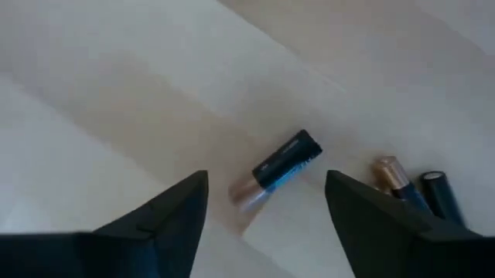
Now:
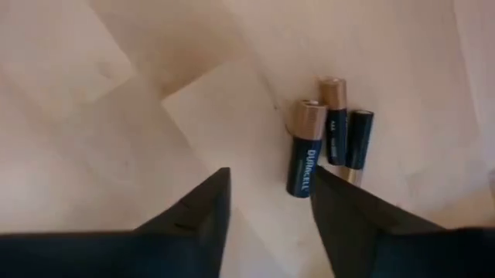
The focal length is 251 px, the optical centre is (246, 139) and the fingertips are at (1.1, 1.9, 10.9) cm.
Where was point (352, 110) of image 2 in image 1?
[418, 177]
